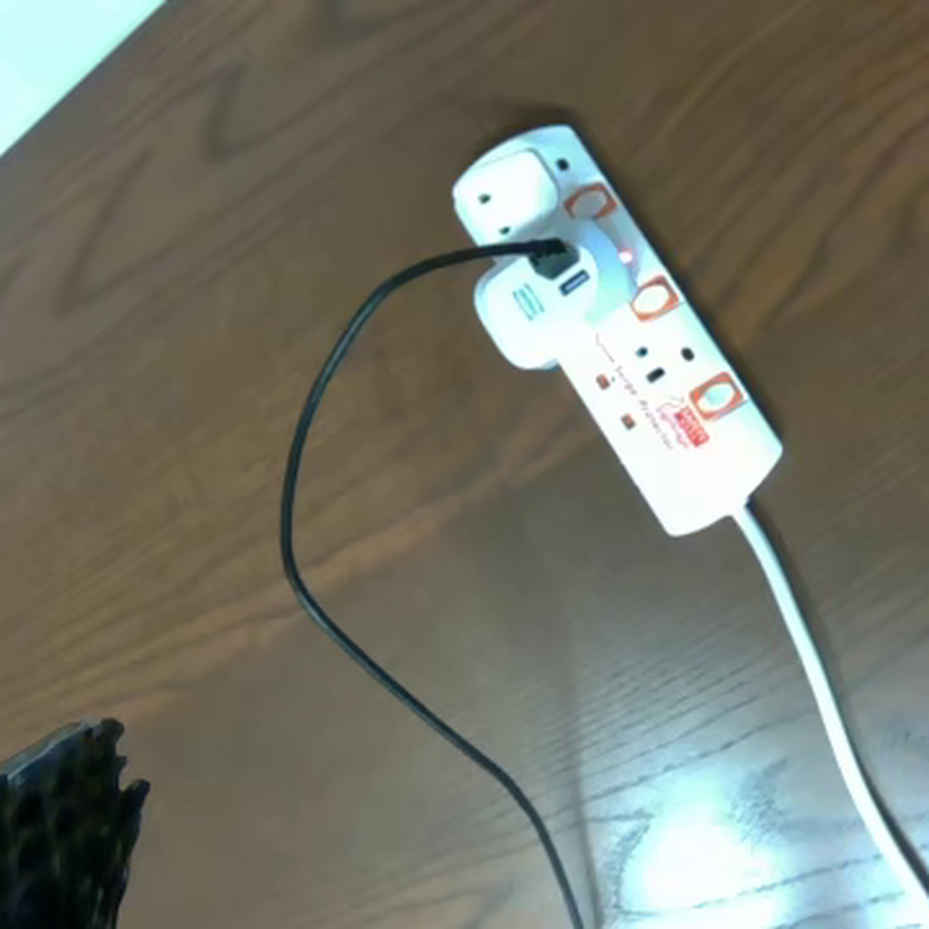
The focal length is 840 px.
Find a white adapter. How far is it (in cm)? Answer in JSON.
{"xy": [584, 310], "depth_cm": 36.4}
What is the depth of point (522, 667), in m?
0.44
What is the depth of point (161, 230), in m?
0.49
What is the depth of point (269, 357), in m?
0.47
